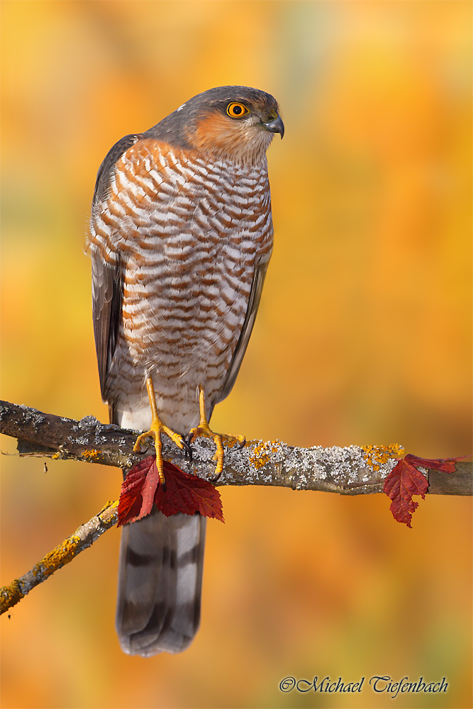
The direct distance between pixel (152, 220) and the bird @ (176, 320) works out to 2.2in.
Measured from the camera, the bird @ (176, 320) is 16.3in away.
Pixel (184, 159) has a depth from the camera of 15.8in.
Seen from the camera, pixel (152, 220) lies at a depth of 15.5in.
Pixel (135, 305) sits 16.2in from the camera.
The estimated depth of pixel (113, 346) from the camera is 17.1in.
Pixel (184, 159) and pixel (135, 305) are 3.2in apart.
